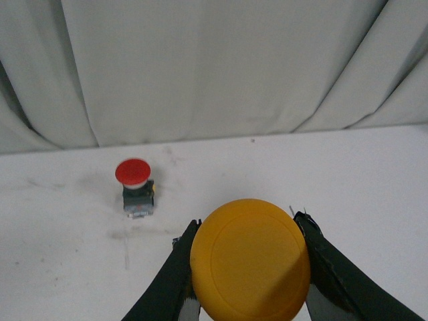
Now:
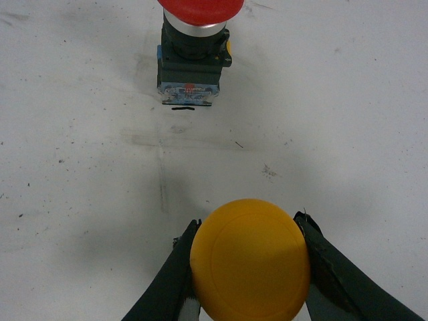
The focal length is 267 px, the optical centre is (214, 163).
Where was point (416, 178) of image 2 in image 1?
hidden
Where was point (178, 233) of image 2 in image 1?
[134, 279]
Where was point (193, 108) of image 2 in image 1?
[143, 217]
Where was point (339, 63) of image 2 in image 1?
[224, 181]
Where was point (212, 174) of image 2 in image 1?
[152, 247]
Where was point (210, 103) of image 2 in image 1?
[152, 213]
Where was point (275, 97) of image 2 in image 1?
[187, 205]
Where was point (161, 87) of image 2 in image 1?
[125, 209]
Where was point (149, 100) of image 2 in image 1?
[121, 215]
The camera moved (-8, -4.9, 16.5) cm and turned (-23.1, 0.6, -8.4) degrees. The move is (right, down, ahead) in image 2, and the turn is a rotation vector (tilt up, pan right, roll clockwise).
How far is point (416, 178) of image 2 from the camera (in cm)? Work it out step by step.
In image 1: hidden, so can't triangulate
Depth ≈ 18.6 cm
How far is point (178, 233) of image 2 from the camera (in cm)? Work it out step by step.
In image 1: (134, 279)
Lens distortion: small
Corrected for the turn = (134, 279) rotated by (23.1, -0.6, 8.4) degrees = (130, 153)
Parallax in y = 153 − 233 = -80 px
Pixels from centre = 153 − 163 = -10 px
Depth = (focal length × move down − pixels from centre × move ahead) / parallax = (267 × (-4.9) − (-10) × 16.5) / (-80) = (-1308.3 − (-165)) / (-80) = -1143.3 / (-80) = 14.3 cm
